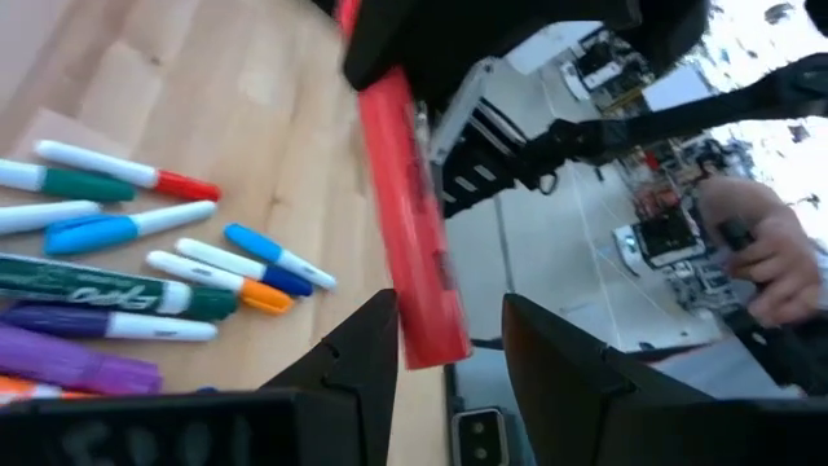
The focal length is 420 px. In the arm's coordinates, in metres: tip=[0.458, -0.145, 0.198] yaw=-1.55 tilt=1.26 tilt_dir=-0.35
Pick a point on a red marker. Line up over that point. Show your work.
Red marker: at (171, 183)
Going straight down, the gripper lands at: (456, 310)
Gap right in the picture ≈ -0.056 m
Gap up in the picture ≈ 0.125 m
Picture right, in the arm's axes = (cos(yaw), sin(yaw)) = (cos(-1.55), sin(-1.55)) = (0.021, -1.000)
Picture up, in the arm's axes = (-sin(yaw), cos(yaw)) = (1.000, 0.021)
Move = gap right * picture right + gap up * picture up = -0.056 * (0.021, -1.000) + 0.125 * (1.000, 0.021) = (0.124, 0.059) m
Target = tip + move = (0.458, -0.145) + (0.124, 0.059) = (0.582, -0.086) m
Length of the move = sqrt(0.124^2 + 0.059^2) = 0.137 m
Lined up already (within 0.02 m)? 0.137 >= 0.02, so no
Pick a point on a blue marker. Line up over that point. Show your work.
Blue marker: at (249, 240)
Going straight down, the gripper lands at: (456, 310)
Gap right in the picture ≈ -0.003 m
Gap up in the picture ≈ 0.117 m
Picture right, in the arm's axes = (cos(yaw), sin(yaw)) = (cos(-1.55), sin(-1.55)) = (0.021, -1.000)
Picture up, in the arm's axes = (-sin(yaw), cos(yaw)) = (1.000, 0.021)
Move = gap right * picture right + gap up * picture up = -0.003 * (0.021, -1.000) + 0.117 * (1.000, 0.021) = (0.117, 0.005) m
Target = tip + move = (0.458, -0.145) + (0.117, 0.005) = (0.575, -0.140) m
Length of the move = sqrt(0.117^2 + 0.005^2) = 0.117 m
Lined up already (within 0.02 m)? 0.117 >= 0.02, so no
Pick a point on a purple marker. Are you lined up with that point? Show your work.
Purple marker: at (42, 357)
Going straight down, the gripper lands at: (456, 310)
Gap right in the picture ≈ -0.062 m
Gap up in the picture ≈ 0.016 m (as if seen from straight overhead; perspective puts the point's pixel below the landing spot)
Picture right, in the arm's axes = (cos(yaw), sin(yaw)) = (cos(-1.55), sin(-1.55)) = (0.021, -1.000)
Picture up, in the arm's axes = (-sin(yaw), cos(yaw)) = (1.000, 0.021)
Move = gap right * picture right + gap up * picture up = -0.062 * (0.021, -1.000) + 0.016 * (1.000, 0.021) = (0.015, 0.062) m
Target = tip + move = (0.458, -0.145) + (0.015, 0.062) = (0.473, -0.083) m
Length of the move = sqrt(0.015^2 + 0.062^2) = 0.064 m
Lined up (within 0.02 m)? 0.064 >= 0.02, so no
